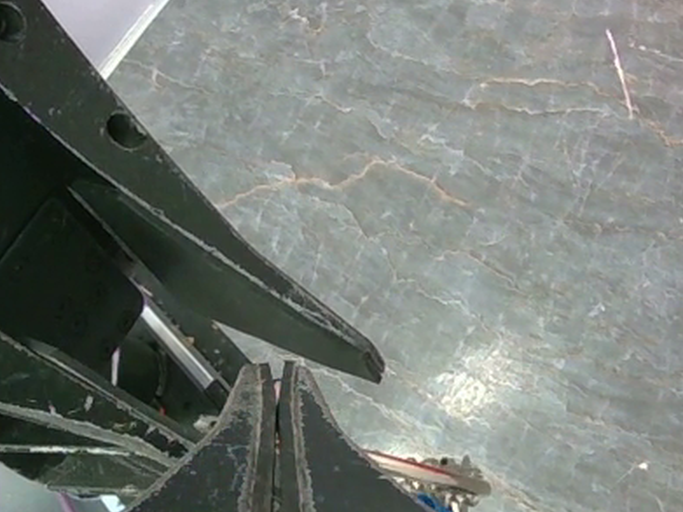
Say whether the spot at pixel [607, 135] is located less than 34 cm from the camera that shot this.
no
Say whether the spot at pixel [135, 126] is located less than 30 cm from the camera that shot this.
yes
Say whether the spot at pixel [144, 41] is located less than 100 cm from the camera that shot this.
yes
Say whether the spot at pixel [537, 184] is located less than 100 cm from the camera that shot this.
yes
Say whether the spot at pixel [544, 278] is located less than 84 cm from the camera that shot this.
yes
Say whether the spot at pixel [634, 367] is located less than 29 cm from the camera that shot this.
no
